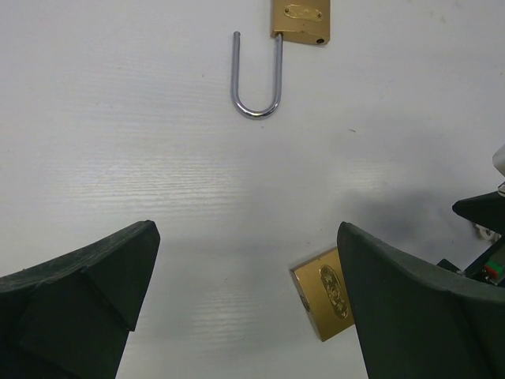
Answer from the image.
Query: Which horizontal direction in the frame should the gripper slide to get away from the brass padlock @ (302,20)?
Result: left
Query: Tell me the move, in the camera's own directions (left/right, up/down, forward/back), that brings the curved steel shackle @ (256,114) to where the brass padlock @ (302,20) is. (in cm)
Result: 4.3 cm to the right, 9.1 cm up and 0.9 cm forward
